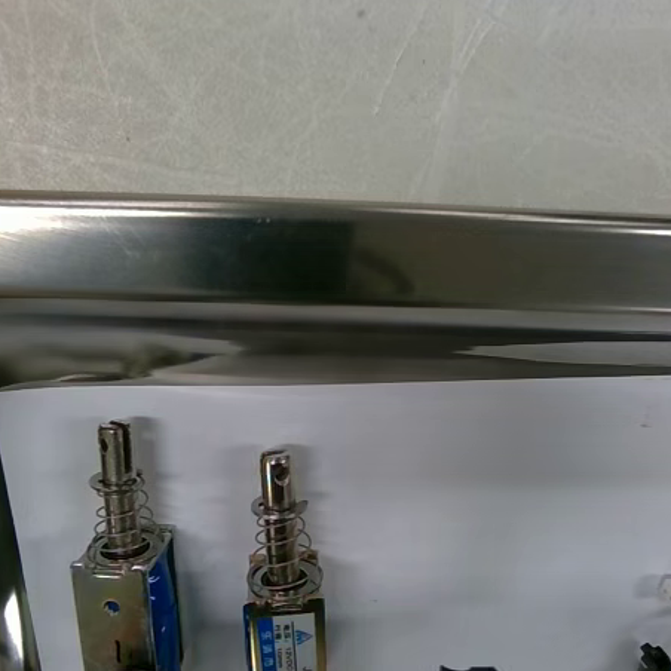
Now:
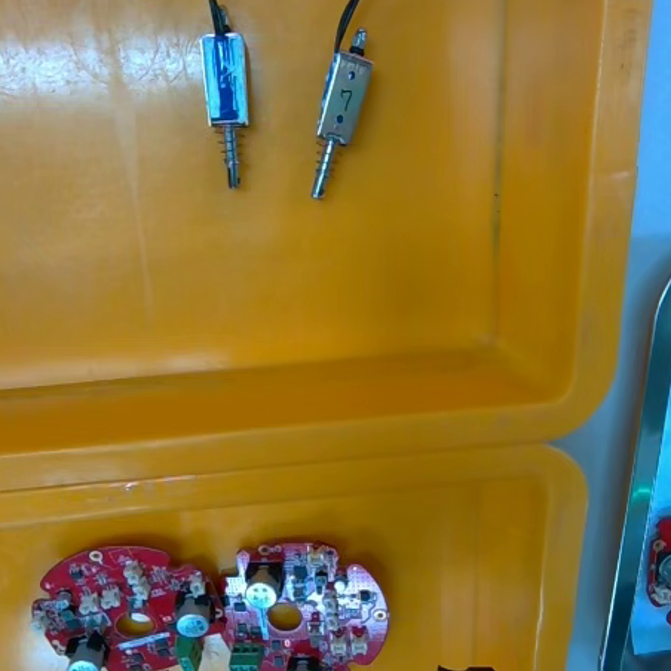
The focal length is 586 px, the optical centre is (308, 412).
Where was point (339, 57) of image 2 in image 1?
out of view
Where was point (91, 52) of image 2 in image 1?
out of view
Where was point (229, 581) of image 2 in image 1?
out of view
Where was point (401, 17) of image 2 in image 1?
out of view
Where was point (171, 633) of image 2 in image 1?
out of view
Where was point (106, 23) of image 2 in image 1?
out of view
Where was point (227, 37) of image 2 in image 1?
out of view
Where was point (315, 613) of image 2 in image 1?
out of view
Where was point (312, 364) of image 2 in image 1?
out of view
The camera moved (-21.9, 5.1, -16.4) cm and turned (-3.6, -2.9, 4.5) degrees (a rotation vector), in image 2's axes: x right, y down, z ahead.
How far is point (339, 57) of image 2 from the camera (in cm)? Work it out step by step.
Same point in image 1: out of view, so can't triangulate
Depth ≈ 21.1 cm
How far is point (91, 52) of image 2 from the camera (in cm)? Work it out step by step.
Same point in image 1: out of view, so can't triangulate
Depth ≈ 22.0 cm
